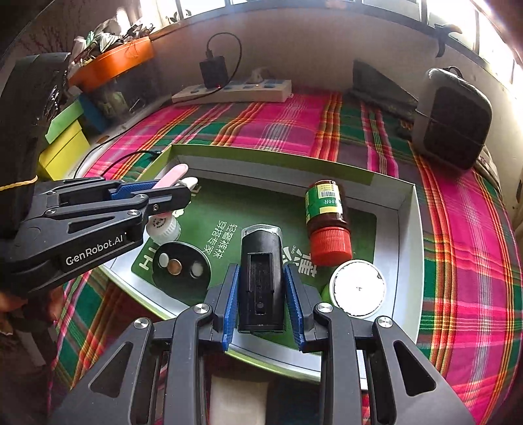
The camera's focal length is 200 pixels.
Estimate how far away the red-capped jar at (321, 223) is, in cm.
13.0
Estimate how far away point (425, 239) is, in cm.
13.6
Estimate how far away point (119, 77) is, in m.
0.307
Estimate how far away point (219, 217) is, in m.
0.170
